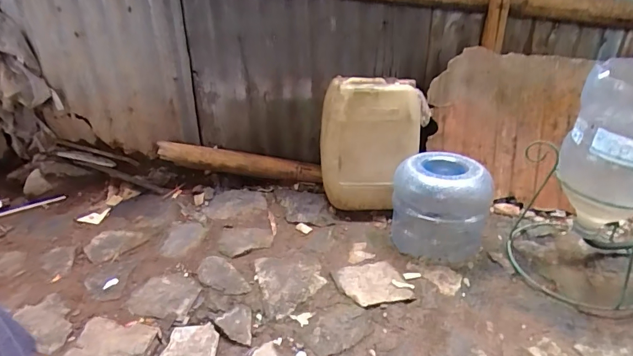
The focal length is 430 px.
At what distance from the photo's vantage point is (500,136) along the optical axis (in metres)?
1.35

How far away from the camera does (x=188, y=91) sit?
4.457 feet

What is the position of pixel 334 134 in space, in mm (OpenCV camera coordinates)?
(54, -128, 1247)

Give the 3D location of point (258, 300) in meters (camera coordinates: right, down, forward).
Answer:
(-0.141, 0.296, 1.036)

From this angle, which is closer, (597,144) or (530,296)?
(597,144)

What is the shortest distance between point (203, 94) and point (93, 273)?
611 millimetres

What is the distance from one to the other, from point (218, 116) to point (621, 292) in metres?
1.22

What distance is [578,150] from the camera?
97.2 cm

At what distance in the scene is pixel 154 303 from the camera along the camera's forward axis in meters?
1.00

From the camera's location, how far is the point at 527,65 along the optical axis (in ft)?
4.31

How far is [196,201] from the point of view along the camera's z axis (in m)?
1.36

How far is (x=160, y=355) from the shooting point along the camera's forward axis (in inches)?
35.68

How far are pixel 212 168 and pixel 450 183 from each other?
0.75m

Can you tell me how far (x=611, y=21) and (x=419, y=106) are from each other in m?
0.66

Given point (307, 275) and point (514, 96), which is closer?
point (307, 275)

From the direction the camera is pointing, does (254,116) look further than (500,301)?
Yes

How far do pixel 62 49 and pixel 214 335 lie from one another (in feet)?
3.20

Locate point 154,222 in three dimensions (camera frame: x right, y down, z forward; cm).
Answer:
(-48.5, 13.3, 127.5)

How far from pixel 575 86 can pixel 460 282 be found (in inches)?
28.70

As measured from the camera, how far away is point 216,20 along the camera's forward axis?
121.9 centimetres

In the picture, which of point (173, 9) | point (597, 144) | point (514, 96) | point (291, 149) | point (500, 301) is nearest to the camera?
point (597, 144)

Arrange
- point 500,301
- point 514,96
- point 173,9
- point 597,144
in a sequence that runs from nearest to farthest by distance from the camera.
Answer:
point 597,144, point 500,301, point 173,9, point 514,96

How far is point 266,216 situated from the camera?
131.3cm
